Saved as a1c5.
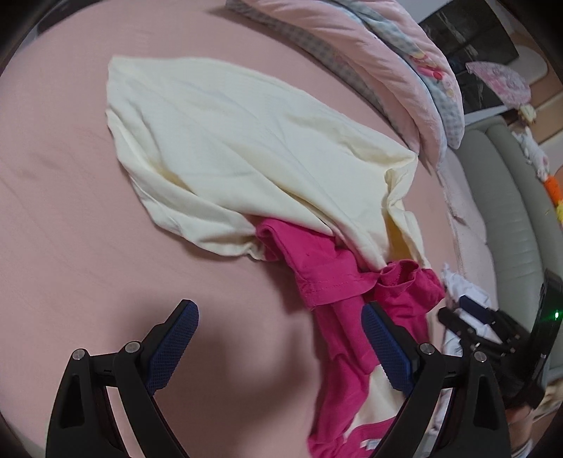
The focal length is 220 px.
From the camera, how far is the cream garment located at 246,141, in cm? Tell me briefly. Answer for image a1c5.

About 17.5 cm.

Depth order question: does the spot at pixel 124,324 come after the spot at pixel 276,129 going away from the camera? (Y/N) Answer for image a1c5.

N

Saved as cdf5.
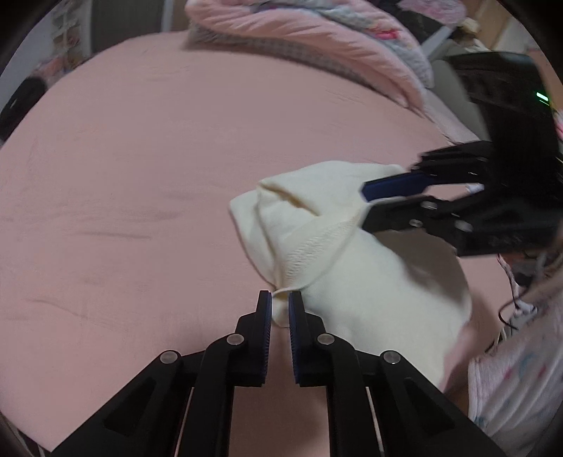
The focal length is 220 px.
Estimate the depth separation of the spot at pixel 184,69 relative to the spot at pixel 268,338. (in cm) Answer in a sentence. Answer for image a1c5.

It's 3.8 cm deeper.

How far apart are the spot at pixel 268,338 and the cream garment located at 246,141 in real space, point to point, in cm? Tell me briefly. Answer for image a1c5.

About 17.2 cm.

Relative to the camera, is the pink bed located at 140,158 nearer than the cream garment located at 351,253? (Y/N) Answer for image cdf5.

N

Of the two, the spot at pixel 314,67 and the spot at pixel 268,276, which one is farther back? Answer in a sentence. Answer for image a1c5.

The spot at pixel 314,67 is the farther one.

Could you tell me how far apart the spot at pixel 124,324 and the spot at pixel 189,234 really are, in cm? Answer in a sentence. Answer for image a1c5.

It comes to 8.7 cm.

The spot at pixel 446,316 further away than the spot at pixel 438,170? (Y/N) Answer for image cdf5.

Y

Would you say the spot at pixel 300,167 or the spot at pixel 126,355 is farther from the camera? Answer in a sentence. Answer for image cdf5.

The spot at pixel 300,167 is the farther one.

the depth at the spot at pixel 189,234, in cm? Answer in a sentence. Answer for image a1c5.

I'd estimate 15.6 cm.

